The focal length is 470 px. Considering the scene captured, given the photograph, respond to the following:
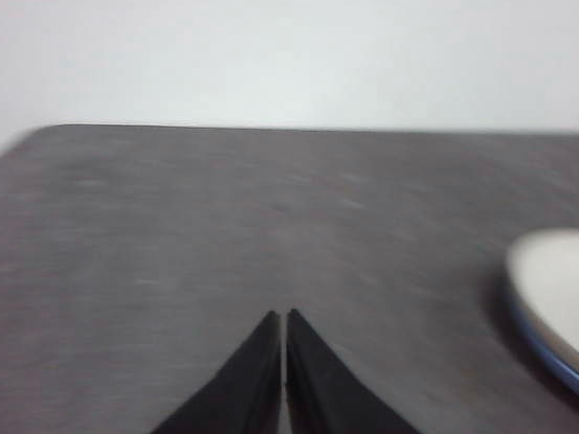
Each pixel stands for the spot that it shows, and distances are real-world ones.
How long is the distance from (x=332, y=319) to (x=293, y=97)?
0.441m

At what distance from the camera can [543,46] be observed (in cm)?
70.1

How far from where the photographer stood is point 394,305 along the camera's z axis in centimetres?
36.1

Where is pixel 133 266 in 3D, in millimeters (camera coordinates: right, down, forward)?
(-128, 40, 389)

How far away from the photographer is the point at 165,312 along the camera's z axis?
34.1cm

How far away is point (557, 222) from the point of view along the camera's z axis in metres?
0.500

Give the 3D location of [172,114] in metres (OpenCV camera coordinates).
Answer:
(-0.173, -0.152, 0.701)

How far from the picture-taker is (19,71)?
2.135 feet

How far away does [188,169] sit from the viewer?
0.571m

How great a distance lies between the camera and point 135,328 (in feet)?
1.065

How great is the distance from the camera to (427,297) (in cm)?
37.3

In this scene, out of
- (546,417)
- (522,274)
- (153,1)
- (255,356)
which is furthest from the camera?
(153,1)

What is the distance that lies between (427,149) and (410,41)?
15.6cm

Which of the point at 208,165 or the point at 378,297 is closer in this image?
the point at 378,297

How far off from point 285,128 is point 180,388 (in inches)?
19.98

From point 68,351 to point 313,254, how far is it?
0.674 ft

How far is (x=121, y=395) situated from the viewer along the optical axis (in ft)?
0.902

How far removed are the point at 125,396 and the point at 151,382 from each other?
0.054ft

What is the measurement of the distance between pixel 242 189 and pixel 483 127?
17.31 inches

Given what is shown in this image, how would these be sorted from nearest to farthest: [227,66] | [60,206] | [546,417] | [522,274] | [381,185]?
[546,417] → [522,274] → [60,206] → [381,185] → [227,66]

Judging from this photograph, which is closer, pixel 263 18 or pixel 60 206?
pixel 60 206

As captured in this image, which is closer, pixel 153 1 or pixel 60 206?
pixel 60 206

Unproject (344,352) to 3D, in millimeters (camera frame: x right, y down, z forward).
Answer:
(36, 90, 315)
